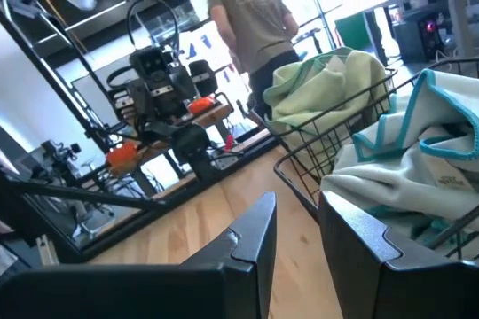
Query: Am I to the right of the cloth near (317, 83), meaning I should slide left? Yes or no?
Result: no
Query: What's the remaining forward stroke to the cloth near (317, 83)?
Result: 434 millimeters
